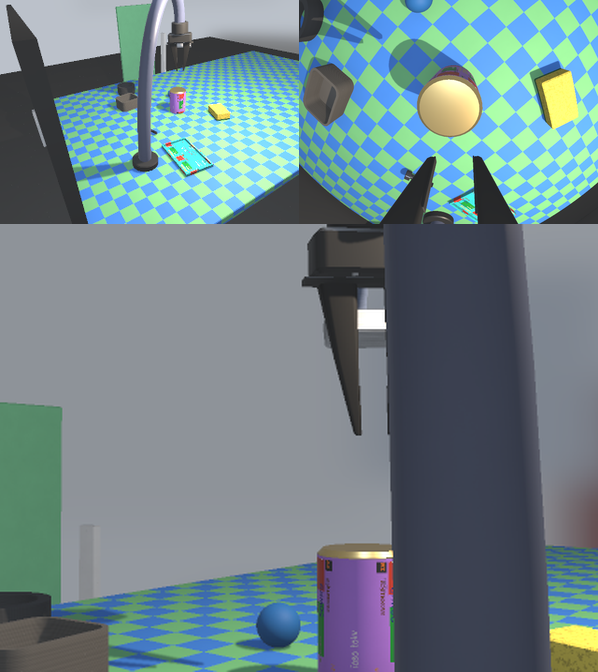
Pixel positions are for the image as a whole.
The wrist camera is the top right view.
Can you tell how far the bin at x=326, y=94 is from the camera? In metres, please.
about 0.31 m
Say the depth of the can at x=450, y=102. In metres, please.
about 0.18 m
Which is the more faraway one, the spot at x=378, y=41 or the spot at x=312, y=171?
the spot at x=312, y=171
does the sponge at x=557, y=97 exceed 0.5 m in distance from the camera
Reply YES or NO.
NO
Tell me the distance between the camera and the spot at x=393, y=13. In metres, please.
about 0.25 m
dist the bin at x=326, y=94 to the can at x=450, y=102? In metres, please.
about 0.30 m
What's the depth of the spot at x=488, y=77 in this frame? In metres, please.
about 0.28 m
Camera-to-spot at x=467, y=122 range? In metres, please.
about 0.19 m
